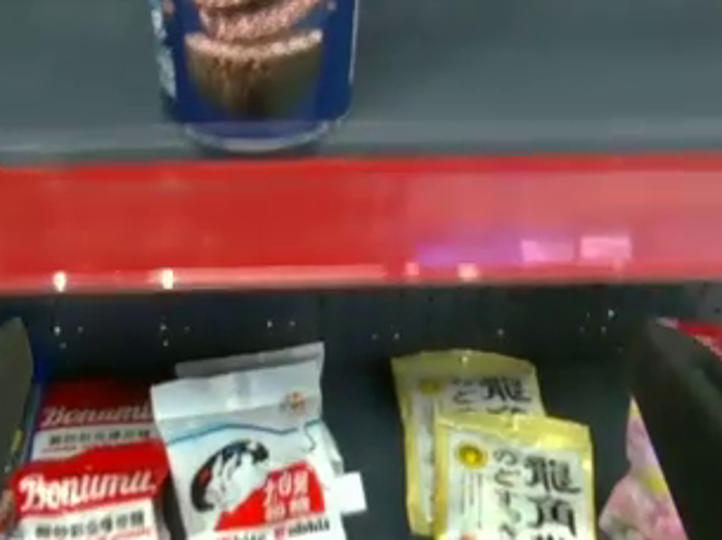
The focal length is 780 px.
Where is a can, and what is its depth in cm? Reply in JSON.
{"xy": [254, 5], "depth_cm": 22.0}
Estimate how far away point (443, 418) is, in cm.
66.9
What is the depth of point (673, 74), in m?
0.281
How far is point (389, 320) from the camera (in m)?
0.714
